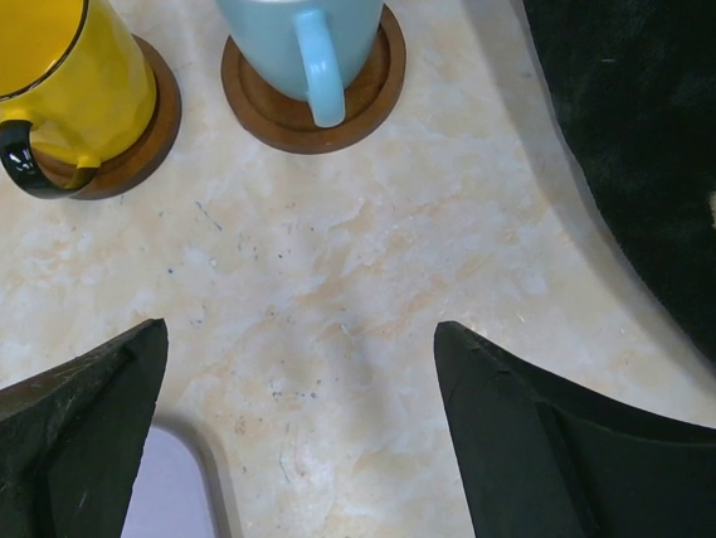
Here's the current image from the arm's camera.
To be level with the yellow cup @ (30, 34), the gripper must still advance 19.2 cm.
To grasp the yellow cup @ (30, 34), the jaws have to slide left.
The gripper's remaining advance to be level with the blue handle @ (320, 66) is 9.6 cm.
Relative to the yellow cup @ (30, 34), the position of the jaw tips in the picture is lower.
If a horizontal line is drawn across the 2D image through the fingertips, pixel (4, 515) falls below it.
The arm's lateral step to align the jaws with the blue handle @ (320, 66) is 0.7 cm to the right.
